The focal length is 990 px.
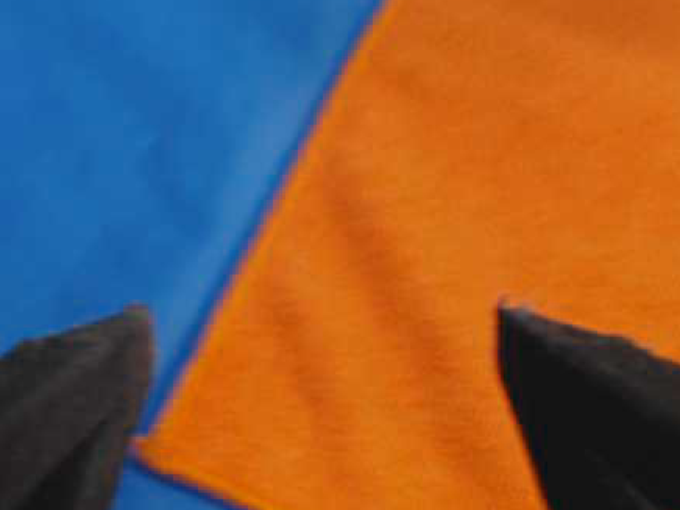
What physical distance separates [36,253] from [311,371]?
88 mm

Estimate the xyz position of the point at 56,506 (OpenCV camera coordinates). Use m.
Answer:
(-0.035, 0.031, 0.121)

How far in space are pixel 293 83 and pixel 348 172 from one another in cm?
4.0

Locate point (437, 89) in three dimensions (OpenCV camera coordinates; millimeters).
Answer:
(33, -55, 338)

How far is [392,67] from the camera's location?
0.341 m

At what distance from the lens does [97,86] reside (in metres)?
0.323

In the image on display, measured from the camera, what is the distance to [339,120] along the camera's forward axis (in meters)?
0.327

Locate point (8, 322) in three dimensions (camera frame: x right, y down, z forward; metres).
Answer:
(-0.094, 0.019, 0.275)

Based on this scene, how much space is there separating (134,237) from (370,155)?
8.0 centimetres

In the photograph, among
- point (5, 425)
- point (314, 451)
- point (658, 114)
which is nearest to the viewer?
point (5, 425)

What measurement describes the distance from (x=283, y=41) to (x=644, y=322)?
0.151 meters

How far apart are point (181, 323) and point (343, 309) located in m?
0.047

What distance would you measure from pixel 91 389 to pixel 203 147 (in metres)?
0.204

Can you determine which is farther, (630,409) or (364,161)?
(364,161)

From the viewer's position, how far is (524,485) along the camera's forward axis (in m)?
0.266

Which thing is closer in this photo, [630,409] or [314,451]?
[630,409]

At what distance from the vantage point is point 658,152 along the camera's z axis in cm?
33.3

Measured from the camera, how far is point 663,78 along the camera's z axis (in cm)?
35.1

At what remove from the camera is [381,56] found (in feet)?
1.126

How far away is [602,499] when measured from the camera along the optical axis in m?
0.125

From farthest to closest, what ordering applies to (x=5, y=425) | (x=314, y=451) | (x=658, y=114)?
(x=658, y=114) → (x=314, y=451) → (x=5, y=425)

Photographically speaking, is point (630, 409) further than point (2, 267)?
No

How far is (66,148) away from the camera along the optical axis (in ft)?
1.011
